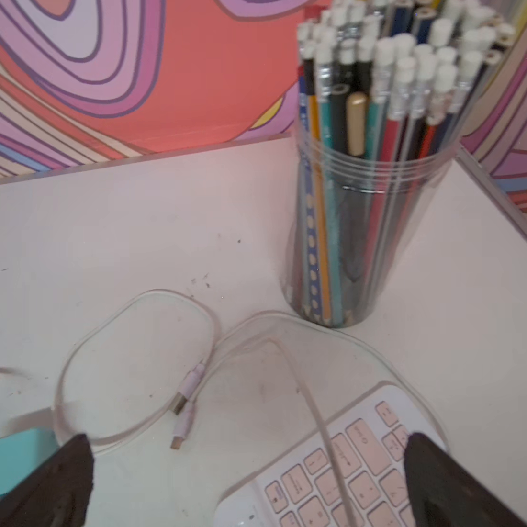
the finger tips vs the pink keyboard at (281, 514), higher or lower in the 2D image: Higher
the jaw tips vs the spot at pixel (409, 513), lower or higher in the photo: Higher
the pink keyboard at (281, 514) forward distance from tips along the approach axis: 48 mm
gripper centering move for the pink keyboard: Right by 17 mm / down by 122 mm
